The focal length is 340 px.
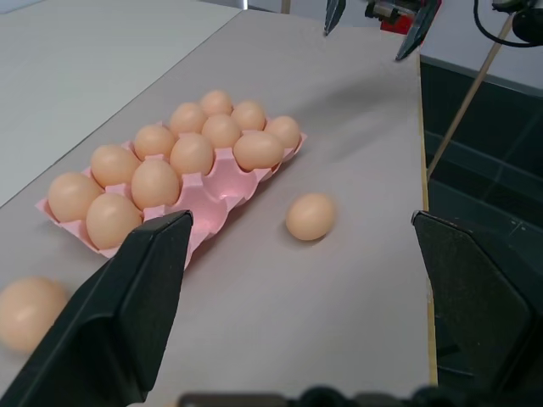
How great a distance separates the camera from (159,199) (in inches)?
10.50

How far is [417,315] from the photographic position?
0.246 meters

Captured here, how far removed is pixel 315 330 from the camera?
23.2 cm

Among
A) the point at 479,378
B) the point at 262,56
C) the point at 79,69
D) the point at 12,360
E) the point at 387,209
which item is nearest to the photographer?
the point at 479,378

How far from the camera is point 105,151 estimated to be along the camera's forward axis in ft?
0.928

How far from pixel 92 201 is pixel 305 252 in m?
0.174

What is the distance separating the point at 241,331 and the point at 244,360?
2.0cm

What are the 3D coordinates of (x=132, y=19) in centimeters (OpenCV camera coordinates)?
(-26.8, -36.0, 63.7)

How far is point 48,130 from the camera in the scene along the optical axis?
37.4 centimetres

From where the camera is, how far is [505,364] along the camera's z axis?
0.212 ft

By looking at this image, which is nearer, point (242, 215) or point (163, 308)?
point (163, 308)

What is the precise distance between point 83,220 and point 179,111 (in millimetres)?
148

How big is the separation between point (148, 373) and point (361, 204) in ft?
0.916

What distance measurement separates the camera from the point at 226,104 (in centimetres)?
37.2

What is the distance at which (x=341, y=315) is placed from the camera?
9.51 inches

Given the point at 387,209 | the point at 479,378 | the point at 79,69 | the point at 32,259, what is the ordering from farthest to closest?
the point at 79,69
the point at 387,209
the point at 32,259
the point at 479,378

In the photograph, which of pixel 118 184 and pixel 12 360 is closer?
pixel 12 360

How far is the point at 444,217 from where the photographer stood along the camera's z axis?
9.1cm

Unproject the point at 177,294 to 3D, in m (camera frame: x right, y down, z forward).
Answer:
(-0.025, 0.024, 0.089)

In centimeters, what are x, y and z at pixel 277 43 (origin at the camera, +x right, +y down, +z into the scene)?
(0.9, -29.3, 60.3)

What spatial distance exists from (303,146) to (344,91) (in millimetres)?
159

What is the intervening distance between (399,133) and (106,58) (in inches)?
17.60

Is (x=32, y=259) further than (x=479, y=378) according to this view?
Yes
